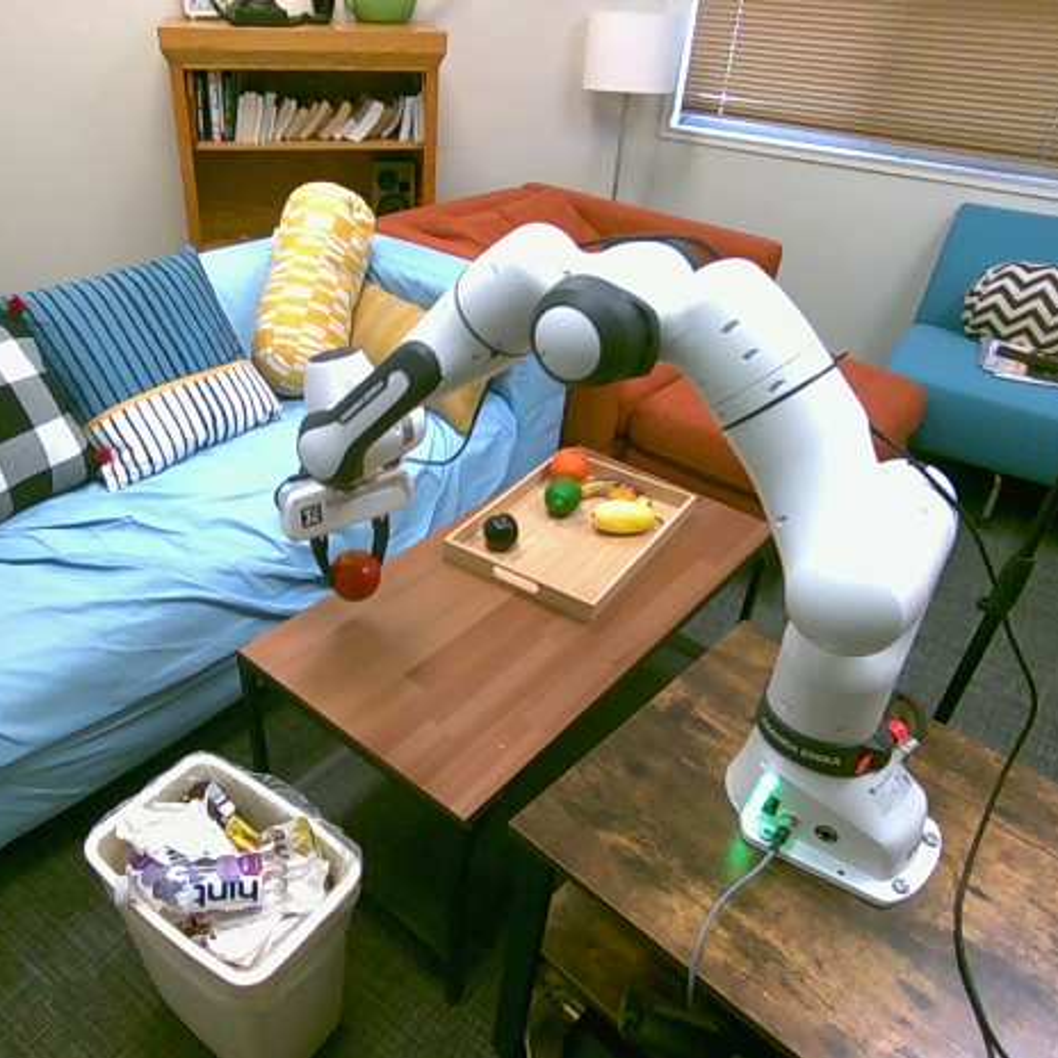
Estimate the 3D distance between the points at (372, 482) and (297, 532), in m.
0.13
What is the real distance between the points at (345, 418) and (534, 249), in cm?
30.1
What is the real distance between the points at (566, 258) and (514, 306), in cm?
7.0
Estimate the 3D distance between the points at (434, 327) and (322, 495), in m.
0.37
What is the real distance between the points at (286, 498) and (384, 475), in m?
0.14
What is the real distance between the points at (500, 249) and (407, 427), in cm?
29.2
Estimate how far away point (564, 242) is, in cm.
88.4
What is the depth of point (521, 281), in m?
0.90
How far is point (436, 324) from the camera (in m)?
0.98
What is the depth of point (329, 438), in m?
1.08
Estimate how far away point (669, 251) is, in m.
0.84
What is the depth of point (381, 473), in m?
1.29
